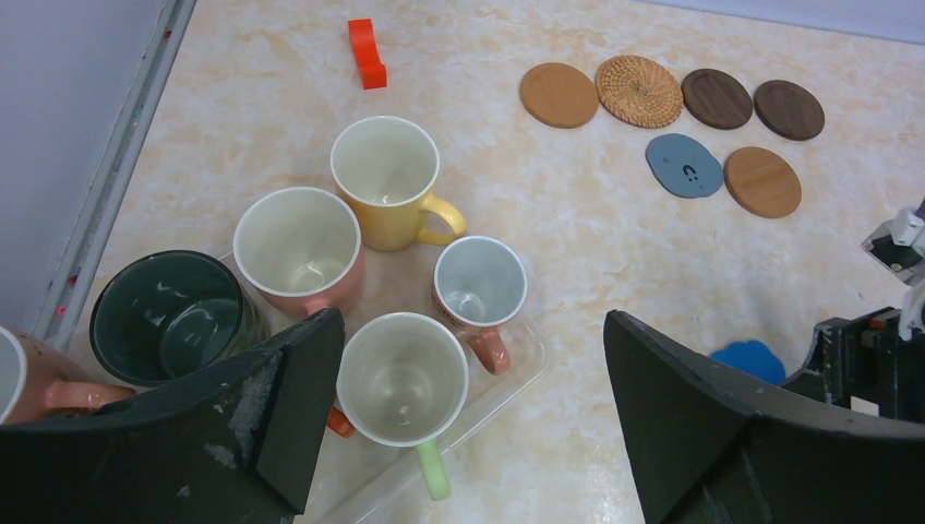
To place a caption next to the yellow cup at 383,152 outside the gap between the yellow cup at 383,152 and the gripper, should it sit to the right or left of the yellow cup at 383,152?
left
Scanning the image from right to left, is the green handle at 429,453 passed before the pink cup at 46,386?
yes
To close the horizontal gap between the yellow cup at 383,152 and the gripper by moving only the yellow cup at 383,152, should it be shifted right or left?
right
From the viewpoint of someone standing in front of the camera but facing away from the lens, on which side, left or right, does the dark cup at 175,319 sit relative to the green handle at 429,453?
left
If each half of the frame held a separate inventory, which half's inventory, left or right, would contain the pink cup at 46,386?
left
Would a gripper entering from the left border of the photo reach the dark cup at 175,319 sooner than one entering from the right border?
yes
